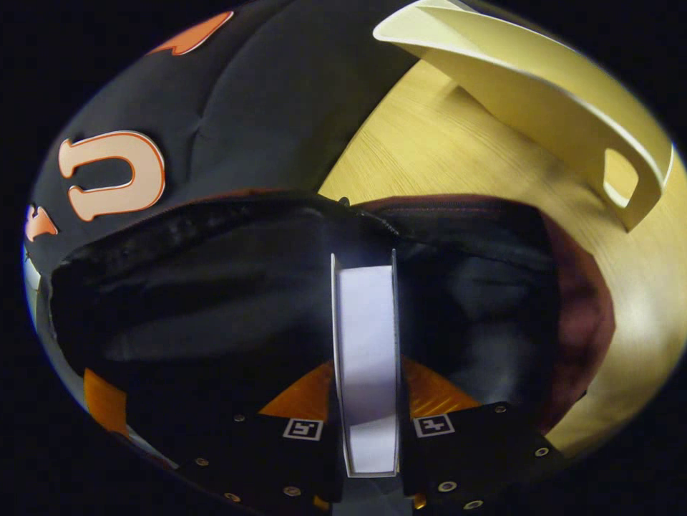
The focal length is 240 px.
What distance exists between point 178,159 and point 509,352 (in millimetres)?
566

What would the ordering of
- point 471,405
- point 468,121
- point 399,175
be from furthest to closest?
point 399,175 > point 468,121 > point 471,405

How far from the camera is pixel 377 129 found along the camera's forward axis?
397 millimetres

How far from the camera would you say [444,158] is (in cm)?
26.7

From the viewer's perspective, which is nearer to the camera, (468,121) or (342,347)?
(342,347)

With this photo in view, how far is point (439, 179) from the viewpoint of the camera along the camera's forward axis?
0.278 meters

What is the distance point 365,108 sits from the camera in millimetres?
385

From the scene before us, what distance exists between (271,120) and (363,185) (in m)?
0.229

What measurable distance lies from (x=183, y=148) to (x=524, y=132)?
1.648ft

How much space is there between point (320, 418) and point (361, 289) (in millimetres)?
78

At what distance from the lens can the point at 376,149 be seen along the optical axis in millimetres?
398

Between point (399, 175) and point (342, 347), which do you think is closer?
point (342, 347)

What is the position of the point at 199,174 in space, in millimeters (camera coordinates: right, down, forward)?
(-291, -189, 368)

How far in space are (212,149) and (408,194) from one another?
357 mm

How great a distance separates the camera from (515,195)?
18.3cm

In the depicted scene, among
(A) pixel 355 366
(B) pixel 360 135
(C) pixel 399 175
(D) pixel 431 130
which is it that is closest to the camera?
(A) pixel 355 366

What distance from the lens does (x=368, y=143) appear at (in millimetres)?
420

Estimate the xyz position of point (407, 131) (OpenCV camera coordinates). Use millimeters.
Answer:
(104, -244, 327)

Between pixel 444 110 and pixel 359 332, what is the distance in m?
0.356

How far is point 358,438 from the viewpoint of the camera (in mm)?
95

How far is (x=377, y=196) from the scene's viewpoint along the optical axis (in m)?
0.396

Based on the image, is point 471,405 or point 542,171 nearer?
point 471,405

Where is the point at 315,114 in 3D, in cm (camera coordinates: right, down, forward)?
(-5.6, -30.0, 34.7)
